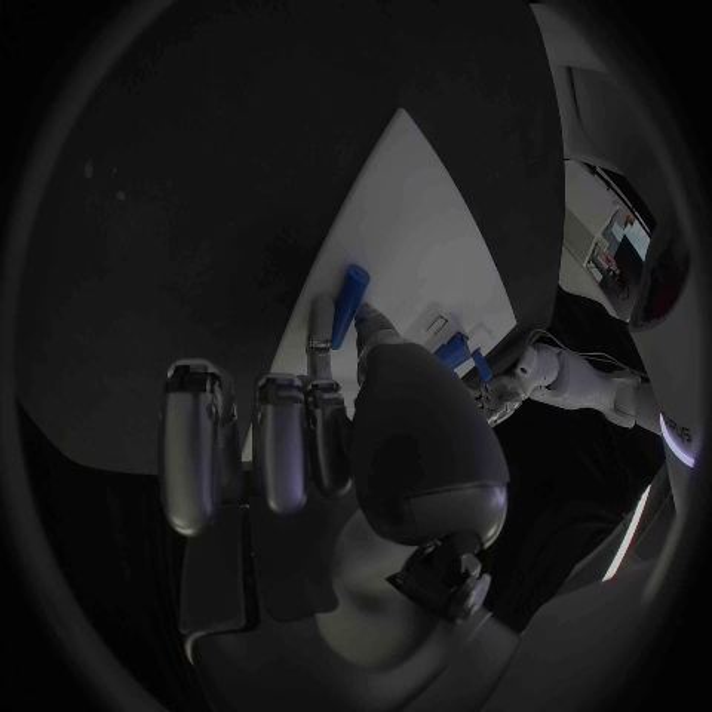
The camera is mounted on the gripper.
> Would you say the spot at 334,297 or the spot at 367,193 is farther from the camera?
The spot at 334,297 lies farther out.
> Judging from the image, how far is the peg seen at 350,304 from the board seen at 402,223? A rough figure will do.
I get 2 inches.
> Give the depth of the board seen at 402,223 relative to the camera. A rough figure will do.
4 inches from the camera.
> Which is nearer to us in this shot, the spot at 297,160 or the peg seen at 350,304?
The spot at 297,160 is closer to the camera.
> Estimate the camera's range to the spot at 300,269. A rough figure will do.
The spot at 300,269 sits about 4 inches away.
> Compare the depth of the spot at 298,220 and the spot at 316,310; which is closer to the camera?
The spot at 298,220 is closer.
